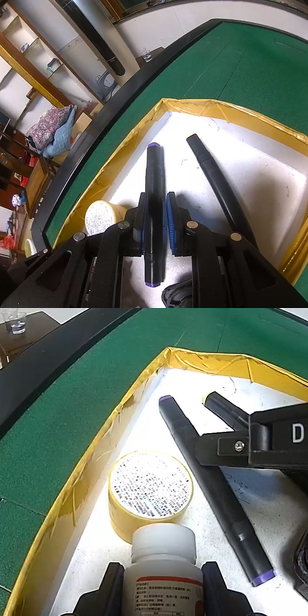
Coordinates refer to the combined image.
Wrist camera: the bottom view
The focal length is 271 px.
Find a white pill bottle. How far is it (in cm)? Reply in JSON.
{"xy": [162, 597], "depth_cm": 9.5}
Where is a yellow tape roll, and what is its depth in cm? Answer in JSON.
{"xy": [151, 488], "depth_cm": 12.2}
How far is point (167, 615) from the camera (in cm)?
9.2
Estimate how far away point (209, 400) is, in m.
0.200
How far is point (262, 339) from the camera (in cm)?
34.3
